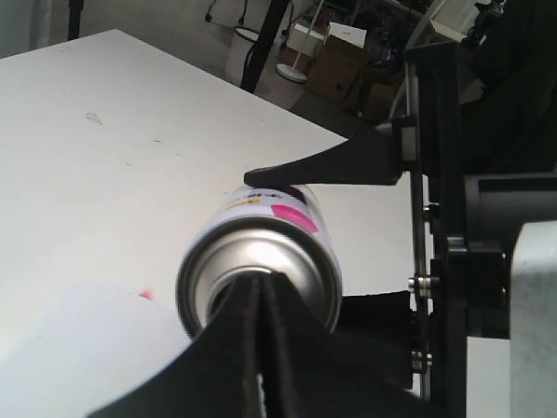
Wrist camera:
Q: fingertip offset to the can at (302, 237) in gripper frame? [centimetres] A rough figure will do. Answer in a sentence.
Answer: Go 1 centimeter to the right, 1 centimeter up and 3 centimeters forward.
